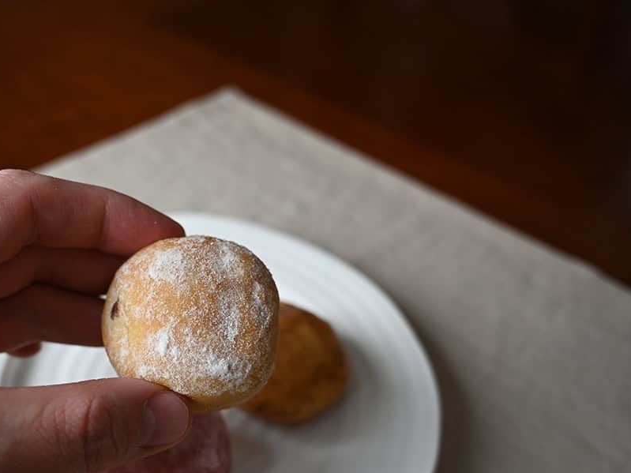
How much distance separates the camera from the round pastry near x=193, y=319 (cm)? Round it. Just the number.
21
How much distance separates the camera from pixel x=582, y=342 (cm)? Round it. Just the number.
31
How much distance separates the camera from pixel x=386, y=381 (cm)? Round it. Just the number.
28
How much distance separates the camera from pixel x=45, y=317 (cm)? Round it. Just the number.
27
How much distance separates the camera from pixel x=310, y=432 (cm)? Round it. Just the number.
27
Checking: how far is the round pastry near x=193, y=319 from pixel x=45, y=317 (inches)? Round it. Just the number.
3
